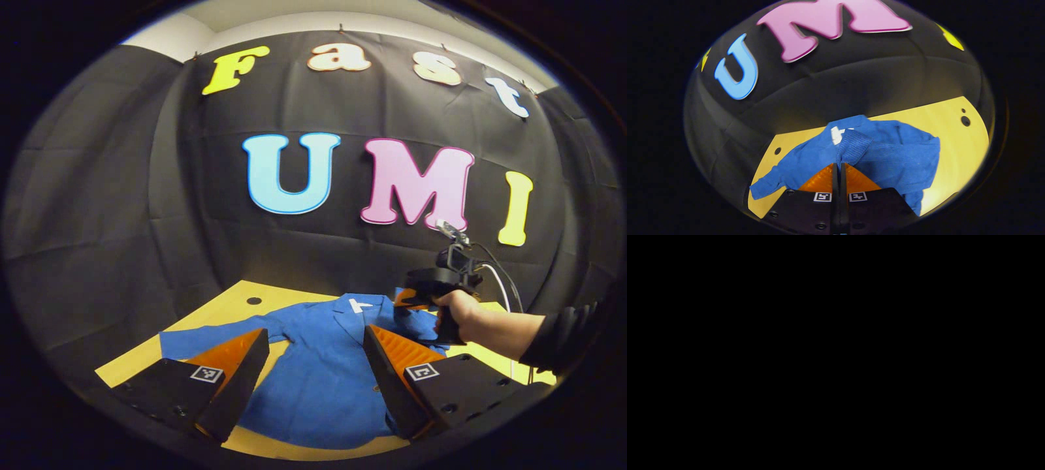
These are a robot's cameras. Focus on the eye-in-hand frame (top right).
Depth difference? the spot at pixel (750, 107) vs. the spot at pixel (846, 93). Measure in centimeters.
Approx. 7.0 cm
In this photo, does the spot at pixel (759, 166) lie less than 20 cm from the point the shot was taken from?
No
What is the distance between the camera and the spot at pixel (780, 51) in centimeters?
Approx. 19.4 cm
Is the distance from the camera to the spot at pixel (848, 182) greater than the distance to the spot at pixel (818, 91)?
No
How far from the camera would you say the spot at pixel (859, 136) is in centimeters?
Approx. 18.5 cm
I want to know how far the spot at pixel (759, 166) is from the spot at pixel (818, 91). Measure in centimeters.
Approx. 57.6 cm
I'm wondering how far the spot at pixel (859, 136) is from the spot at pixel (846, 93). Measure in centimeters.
Approx. 18.1 cm
